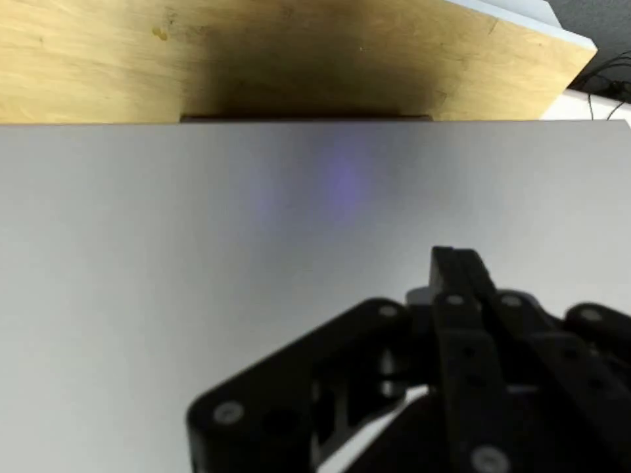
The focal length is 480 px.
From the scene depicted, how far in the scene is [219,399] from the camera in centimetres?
9.1

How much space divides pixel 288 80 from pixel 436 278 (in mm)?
597

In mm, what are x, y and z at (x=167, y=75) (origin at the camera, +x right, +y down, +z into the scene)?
(-203, -223, 690)

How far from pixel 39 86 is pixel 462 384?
77.8cm

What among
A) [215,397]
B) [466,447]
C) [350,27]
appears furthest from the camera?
[350,27]

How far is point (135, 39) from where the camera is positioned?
64.6cm

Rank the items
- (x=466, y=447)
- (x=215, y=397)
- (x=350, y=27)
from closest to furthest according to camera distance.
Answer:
(x=466, y=447), (x=215, y=397), (x=350, y=27)

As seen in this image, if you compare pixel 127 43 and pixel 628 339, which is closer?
pixel 628 339

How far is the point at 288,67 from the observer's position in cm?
67.4

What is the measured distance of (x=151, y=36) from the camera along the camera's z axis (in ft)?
2.105

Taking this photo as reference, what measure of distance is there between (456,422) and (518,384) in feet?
0.118

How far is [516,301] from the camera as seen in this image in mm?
123

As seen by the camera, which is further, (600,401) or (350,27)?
(350,27)

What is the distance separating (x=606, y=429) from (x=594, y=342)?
42mm

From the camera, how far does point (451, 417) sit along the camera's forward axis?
7.5 cm

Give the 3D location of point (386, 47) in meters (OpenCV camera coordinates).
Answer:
(0.097, -0.255, 0.645)

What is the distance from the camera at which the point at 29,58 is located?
670 millimetres

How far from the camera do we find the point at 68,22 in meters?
0.629

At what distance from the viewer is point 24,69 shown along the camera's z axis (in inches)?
26.96

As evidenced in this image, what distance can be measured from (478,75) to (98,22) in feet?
1.662

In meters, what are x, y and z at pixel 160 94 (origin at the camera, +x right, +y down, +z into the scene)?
(-0.220, -0.204, 0.714)

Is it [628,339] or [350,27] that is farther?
[350,27]

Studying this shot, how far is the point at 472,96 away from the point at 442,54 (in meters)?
0.093
